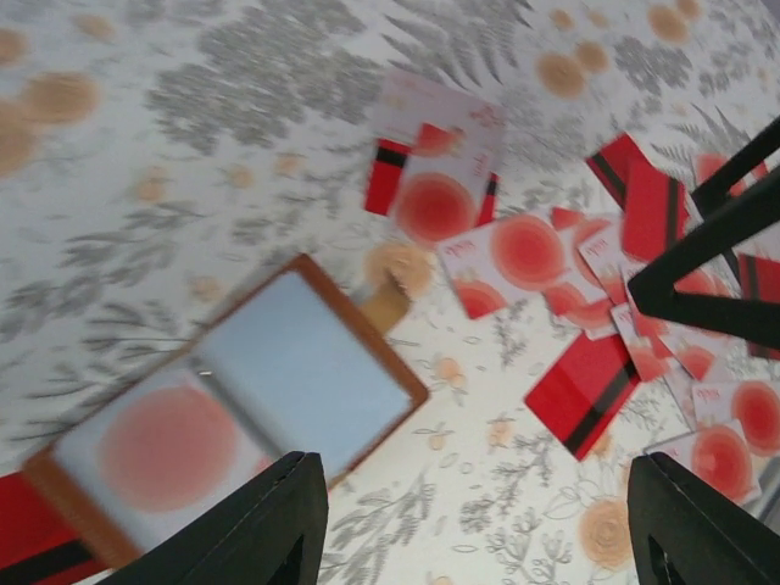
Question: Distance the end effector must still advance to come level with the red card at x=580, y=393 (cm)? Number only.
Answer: 20.8

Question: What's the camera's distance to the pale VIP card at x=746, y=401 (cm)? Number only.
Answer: 38.1

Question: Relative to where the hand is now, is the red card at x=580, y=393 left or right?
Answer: right

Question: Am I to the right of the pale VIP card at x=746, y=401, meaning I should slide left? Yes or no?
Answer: no

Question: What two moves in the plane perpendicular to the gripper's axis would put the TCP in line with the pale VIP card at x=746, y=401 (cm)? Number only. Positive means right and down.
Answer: (19.6, 16.2)

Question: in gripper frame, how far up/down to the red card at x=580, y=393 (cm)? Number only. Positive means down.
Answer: 13.0

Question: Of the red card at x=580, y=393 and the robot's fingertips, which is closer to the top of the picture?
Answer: the red card at x=580, y=393

